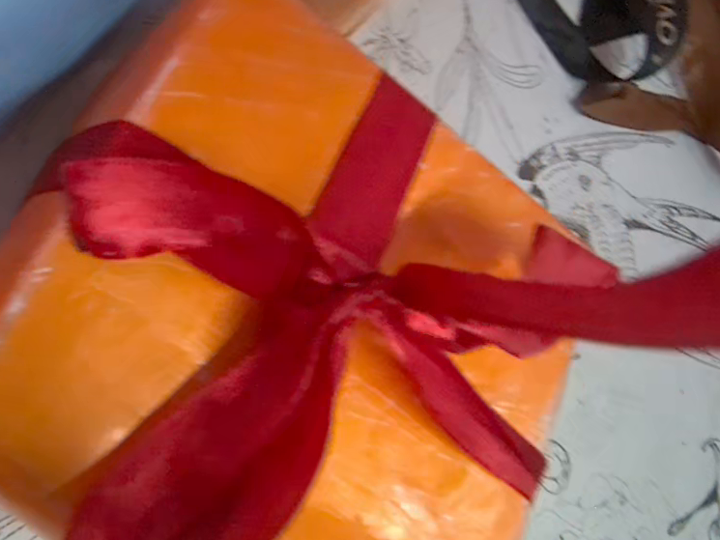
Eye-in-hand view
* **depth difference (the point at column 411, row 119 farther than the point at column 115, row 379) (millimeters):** 56
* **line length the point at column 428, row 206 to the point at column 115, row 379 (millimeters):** 91
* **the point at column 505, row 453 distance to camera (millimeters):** 170
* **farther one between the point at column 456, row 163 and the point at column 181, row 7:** point at column 456, row 163
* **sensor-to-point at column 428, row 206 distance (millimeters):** 176
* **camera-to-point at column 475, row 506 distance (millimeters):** 166
